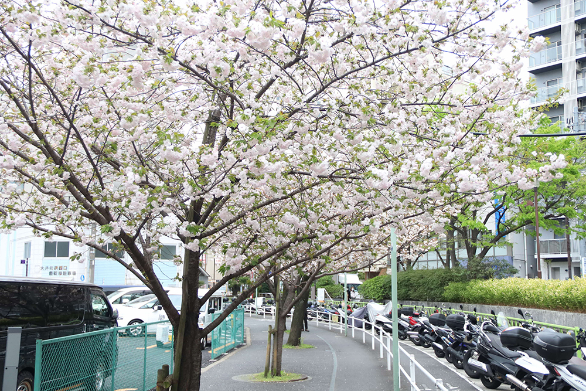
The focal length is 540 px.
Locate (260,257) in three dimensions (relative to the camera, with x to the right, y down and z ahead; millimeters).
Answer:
(-444, 839, 7430)

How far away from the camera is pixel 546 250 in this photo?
35.7m

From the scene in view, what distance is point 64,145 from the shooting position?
627 centimetres

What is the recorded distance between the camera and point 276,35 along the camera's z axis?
5266mm

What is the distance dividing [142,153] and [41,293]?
3.27m

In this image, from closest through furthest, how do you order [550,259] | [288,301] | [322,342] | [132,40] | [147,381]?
[132,40]
[147,381]
[288,301]
[322,342]
[550,259]

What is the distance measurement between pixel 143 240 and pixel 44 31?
3.41 m

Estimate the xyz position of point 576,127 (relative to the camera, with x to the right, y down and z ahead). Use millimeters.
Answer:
(15822, -3796, 30422)

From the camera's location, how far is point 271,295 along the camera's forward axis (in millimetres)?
55281

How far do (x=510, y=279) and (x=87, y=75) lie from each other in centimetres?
2023

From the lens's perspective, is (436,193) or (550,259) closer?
(436,193)

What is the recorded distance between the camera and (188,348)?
6531 millimetres

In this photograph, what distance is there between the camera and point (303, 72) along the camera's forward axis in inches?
261

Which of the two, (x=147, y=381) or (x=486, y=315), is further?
(x=486, y=315)

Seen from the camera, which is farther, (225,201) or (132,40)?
(225,201)

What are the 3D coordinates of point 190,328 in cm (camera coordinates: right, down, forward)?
(-125, 162, 664)

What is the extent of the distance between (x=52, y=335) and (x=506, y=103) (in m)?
7.57

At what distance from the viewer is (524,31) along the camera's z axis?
20.6 ft

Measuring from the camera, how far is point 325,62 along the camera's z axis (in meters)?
5.67

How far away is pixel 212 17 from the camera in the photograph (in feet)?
16.8

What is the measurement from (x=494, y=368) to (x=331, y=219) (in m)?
4.41

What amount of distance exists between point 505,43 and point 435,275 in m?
25.1

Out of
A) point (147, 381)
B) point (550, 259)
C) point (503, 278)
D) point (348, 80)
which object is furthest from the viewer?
point (550, 259)
